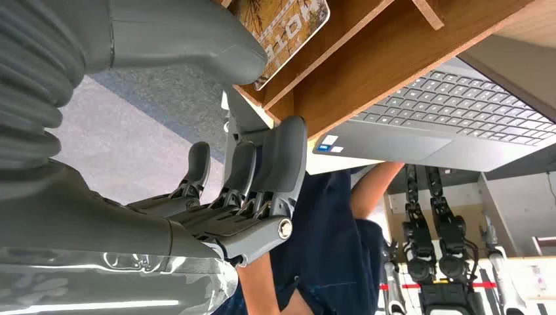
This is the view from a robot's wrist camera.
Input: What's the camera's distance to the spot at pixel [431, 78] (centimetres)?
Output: Looks like 30.6 cm.
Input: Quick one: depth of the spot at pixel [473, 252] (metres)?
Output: It's roughly 1.588 m from the lens.
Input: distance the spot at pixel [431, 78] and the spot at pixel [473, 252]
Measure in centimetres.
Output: It comes to 170.5 cm.
